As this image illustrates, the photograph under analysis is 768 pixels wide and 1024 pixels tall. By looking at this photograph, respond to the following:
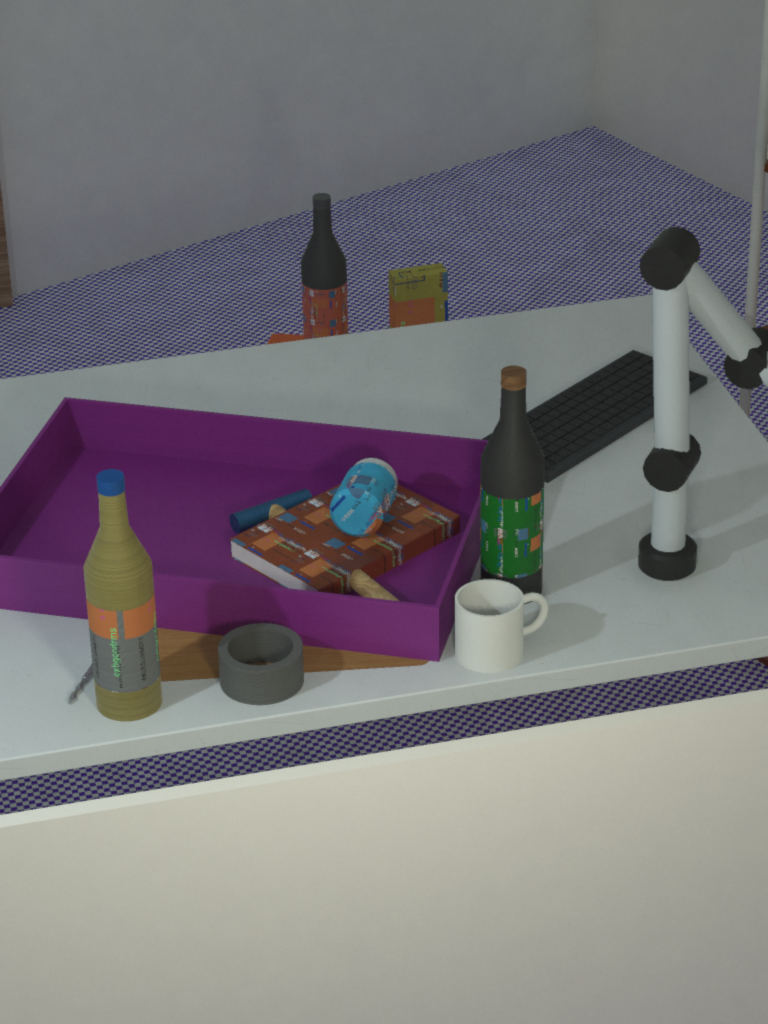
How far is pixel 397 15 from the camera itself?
18.852 feet

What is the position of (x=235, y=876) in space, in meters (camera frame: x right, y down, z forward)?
(-0.153, 0.376, 2.596)

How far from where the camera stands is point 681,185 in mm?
5919

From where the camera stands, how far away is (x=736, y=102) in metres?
5.76

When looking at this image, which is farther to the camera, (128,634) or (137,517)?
(137,517)

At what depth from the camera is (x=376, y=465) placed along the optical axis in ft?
10.36

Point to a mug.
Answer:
(493, 624)

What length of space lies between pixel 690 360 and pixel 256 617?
0.91m

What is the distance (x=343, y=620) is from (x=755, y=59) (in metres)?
3.07

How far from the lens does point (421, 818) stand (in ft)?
8.59

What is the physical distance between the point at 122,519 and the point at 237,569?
393mm

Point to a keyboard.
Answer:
[596,411]

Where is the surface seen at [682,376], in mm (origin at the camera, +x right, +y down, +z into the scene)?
(352, -160, 2964)

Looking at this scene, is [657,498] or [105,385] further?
[105,385]

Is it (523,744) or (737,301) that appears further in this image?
(737,301)

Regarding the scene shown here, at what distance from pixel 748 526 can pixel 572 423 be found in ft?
1.06

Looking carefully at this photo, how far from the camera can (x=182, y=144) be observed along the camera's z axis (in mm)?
5556

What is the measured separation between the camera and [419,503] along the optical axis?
3.21m

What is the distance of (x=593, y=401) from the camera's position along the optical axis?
3453 mm
